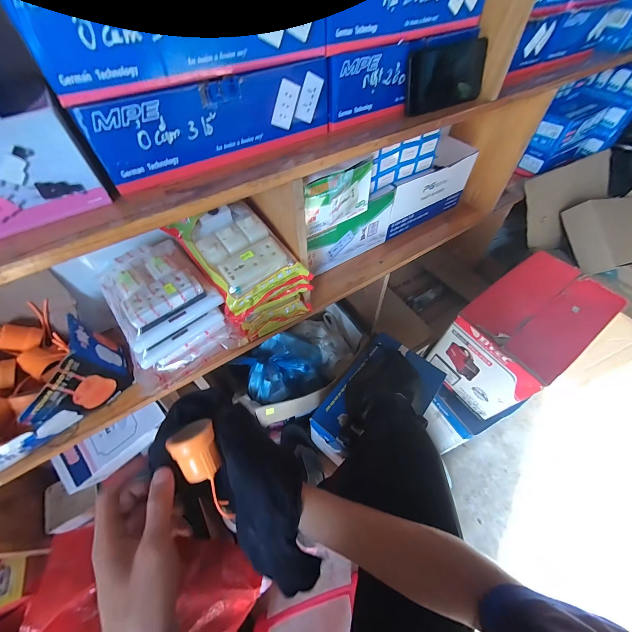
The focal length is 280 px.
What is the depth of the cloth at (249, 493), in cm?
29.8
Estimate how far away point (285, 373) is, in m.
0.724
